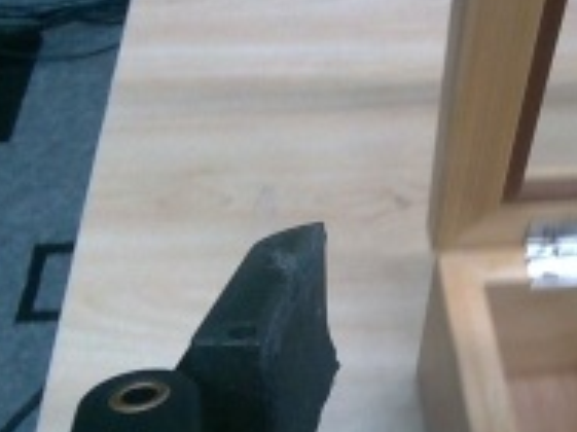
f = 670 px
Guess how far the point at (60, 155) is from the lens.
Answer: 47.8 inches
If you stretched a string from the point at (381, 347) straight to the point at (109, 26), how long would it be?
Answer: 51.9 inches
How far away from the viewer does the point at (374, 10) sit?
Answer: 16.2 inches
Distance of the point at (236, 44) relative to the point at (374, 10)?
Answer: 3.5 inches
